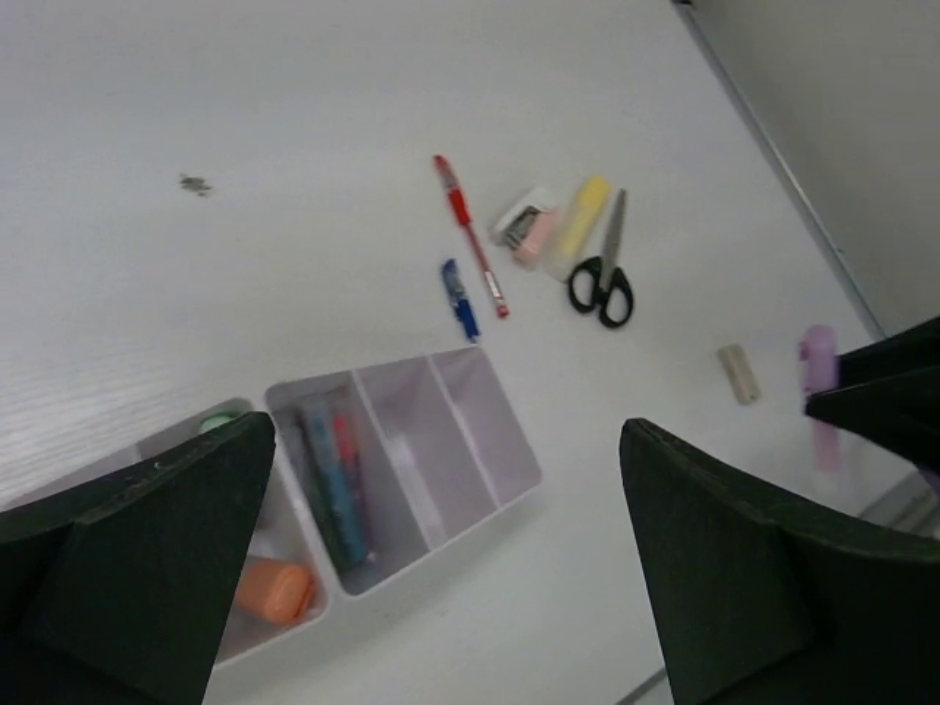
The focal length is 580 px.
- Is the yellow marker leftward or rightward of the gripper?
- Right.
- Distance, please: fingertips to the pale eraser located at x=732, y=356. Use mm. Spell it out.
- Four hundred forty-six millimetres.
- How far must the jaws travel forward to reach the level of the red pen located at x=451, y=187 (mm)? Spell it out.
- Three hundred twenty-nine millimetres.
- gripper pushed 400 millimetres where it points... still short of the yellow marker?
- No.
